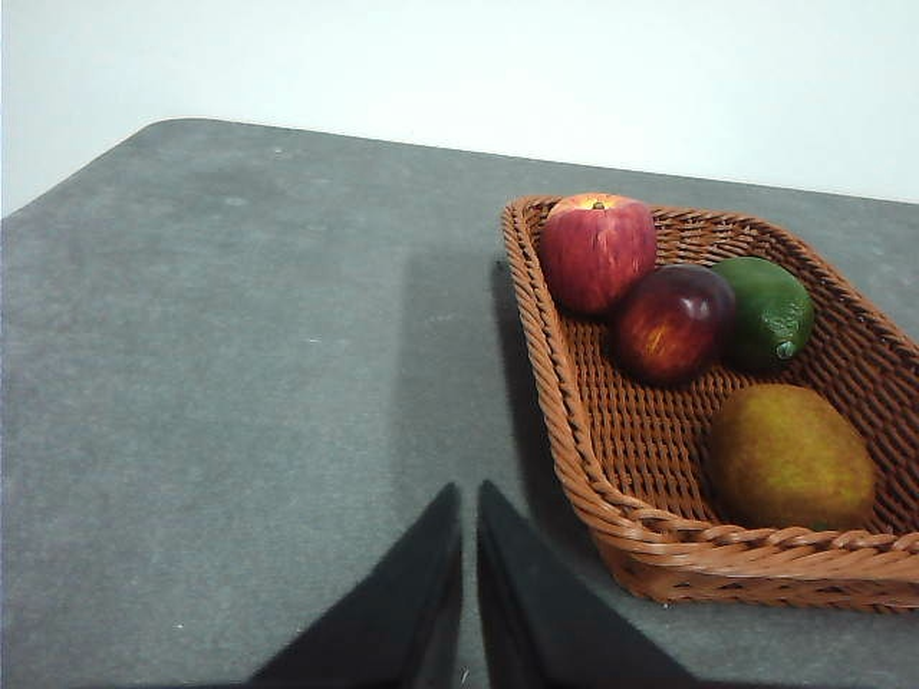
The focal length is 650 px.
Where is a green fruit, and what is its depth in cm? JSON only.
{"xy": [764, 310], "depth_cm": 35.1}
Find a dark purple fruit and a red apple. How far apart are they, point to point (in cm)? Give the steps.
Dark purple fruit: pixel (674, 323), depth: about 32.5 cm
Red apple: pixel (596, 251), depth: about 36.9 cm
Gap across the image: about 5.2 cm
Depth gap = 36.9 - 32.5 = 4.4 cm
Distance = sqrt(gap across the image^2 + depth gap^2) = sqrt(5.2^2 + 4.4^2) = 6.8 cm
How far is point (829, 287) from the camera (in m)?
0.375
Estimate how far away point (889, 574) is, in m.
0.200
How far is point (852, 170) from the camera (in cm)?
74.1
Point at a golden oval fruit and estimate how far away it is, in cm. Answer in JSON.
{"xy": [789, 457], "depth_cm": 26.0}
